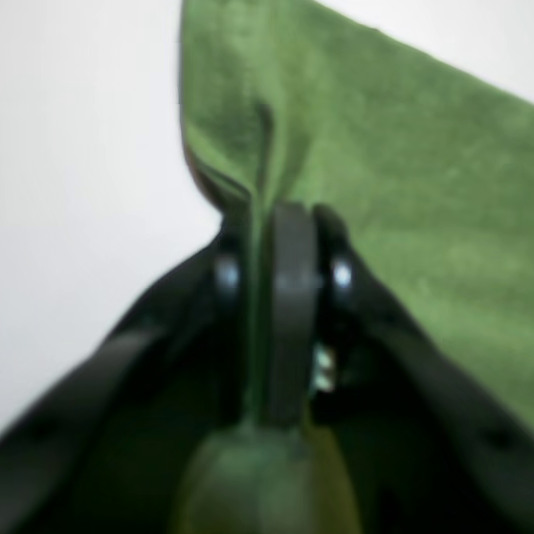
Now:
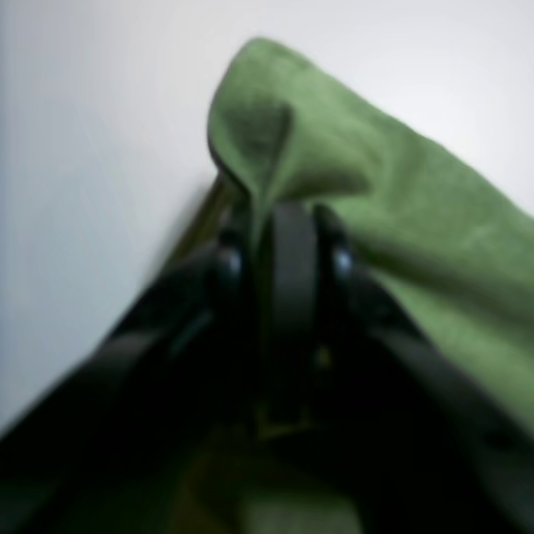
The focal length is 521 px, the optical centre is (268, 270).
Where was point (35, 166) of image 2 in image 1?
out of view
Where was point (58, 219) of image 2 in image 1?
out of view
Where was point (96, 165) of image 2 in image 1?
out of view
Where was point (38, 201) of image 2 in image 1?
out of view
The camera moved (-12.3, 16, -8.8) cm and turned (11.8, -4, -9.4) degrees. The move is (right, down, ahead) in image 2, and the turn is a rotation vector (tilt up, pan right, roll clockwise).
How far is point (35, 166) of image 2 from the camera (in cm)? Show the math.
In image 1: out of view, so can't triangulate
Depth by eye: about 19.7 cm
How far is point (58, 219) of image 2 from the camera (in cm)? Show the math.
In image 1: out of view, so can't triangulate
Depth by eye: about 19.0 cm
